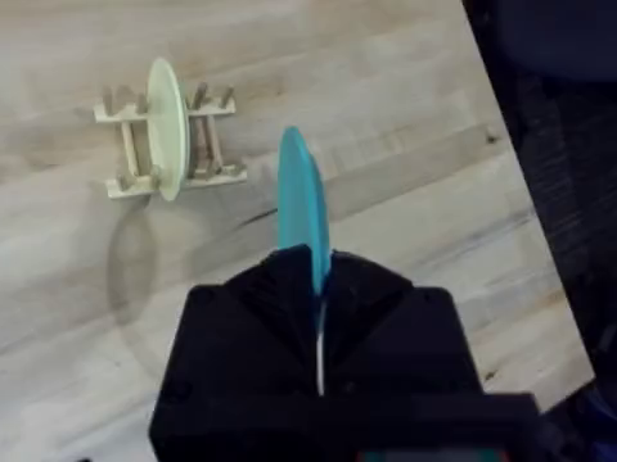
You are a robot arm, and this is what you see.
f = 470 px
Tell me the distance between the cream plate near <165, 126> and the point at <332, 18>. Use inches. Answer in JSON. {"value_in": 9.9}
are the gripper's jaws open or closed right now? closed on something
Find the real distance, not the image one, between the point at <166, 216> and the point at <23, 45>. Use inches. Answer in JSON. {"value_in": 7.6}
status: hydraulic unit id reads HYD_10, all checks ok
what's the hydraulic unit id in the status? HYD_10
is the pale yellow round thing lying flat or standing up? it's standing upright on its edge.
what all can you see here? there's a blue plate in a black gripper, a pale yellow plate in a small rack, and a light wooden tabletop.
